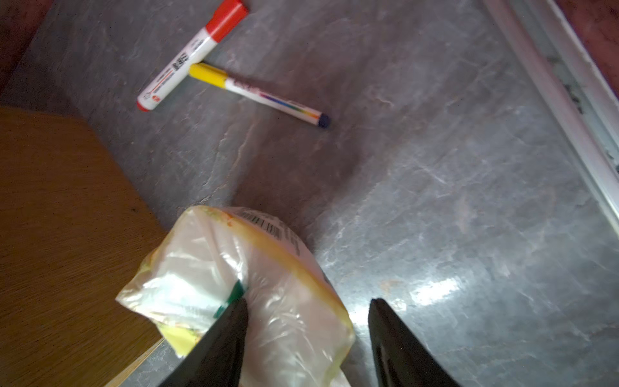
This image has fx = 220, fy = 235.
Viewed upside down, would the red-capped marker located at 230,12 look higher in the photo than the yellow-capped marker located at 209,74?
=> no
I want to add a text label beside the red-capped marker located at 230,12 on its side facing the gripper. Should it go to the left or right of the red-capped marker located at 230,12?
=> right
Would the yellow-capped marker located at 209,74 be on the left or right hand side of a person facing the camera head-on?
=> right
